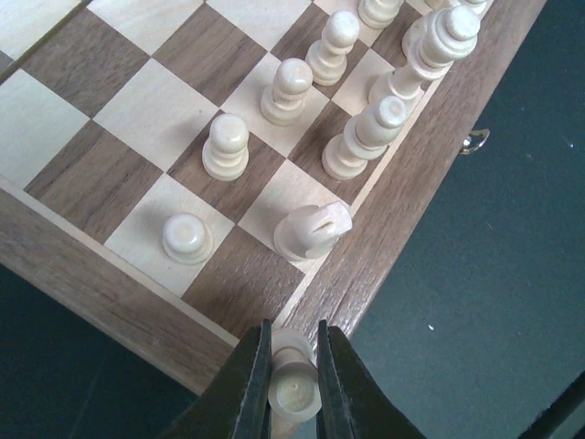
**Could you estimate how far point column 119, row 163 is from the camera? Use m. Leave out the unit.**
0.118

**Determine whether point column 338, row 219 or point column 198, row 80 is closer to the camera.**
point column 338, row 219

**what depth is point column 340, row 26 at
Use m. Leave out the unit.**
0.114

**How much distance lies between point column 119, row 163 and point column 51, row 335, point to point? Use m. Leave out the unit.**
0.068

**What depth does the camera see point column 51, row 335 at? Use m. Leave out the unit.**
0.128

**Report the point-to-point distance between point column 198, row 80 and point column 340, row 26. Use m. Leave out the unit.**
0.053

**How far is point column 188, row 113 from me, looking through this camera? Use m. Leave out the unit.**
0.126

